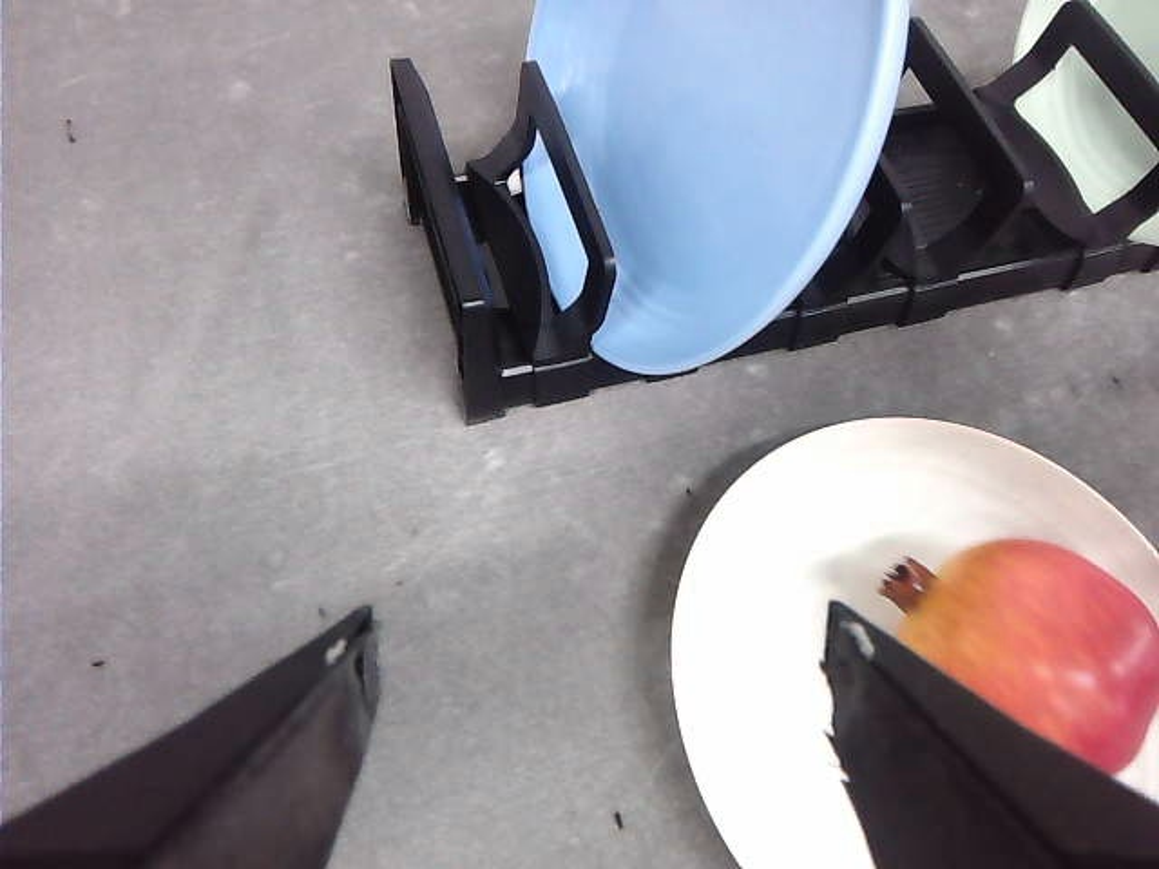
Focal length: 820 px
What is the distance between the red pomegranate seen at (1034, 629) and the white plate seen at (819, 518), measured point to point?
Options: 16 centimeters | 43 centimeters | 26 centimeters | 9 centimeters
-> 9 centimeters
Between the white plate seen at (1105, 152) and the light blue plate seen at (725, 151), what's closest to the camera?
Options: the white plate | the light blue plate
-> the light blue plate
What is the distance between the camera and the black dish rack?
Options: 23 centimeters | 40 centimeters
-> 40 centimeters
